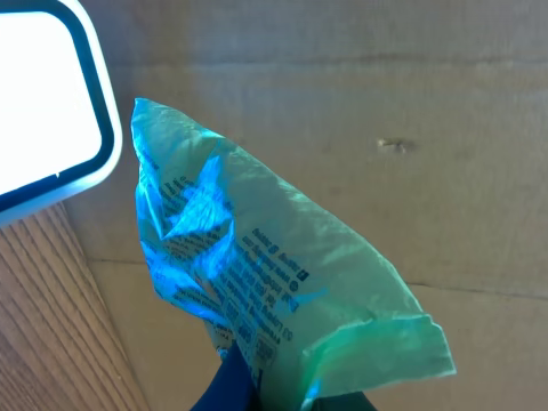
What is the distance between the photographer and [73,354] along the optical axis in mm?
279

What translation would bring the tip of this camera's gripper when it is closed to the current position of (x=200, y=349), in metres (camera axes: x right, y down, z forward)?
(-0.067, 0.089, 0.226)

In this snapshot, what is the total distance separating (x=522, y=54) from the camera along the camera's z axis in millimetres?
161

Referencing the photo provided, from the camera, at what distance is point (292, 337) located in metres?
0.07

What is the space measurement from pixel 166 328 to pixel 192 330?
0.98 inches

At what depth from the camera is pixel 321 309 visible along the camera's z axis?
6.7cm

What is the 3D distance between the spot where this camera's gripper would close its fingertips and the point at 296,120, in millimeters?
135

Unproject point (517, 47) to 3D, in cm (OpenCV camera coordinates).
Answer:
(10.9, -7.1, 16.0)

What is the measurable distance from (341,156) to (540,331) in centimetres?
17.1

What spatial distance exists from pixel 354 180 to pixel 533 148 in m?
0.09

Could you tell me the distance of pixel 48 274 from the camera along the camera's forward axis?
0.26m

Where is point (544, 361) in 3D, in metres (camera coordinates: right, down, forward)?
(0.180, 0.104, 0.237)

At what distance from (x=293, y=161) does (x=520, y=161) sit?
0.12 metres

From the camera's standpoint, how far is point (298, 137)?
0.21 m

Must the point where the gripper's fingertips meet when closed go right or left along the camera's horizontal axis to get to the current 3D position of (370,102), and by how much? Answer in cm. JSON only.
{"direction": "right", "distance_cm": 4.6}

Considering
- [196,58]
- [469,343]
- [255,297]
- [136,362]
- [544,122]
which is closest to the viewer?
[255,297]

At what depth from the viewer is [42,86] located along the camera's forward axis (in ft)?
0.49

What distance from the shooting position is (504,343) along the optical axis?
23.8 centimetres

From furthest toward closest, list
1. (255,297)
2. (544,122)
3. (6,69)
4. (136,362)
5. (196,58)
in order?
(136,362)
(196,58)
(544,122)
(6,69)
(255,297)

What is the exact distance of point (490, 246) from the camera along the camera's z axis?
20.8 cm

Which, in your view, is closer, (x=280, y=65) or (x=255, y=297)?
(x=255, y=297)

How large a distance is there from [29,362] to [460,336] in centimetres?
28.4

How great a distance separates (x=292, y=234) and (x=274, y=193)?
0.48 inches

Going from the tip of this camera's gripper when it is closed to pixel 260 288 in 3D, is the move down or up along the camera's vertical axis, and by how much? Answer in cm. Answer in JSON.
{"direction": "up", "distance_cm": 1.8}

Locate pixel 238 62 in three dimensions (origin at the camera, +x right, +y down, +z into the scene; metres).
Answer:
(-0.019, -0.076, 0.196)

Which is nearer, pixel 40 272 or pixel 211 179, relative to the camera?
pixel 211 179

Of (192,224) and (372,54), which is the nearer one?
(192,224)
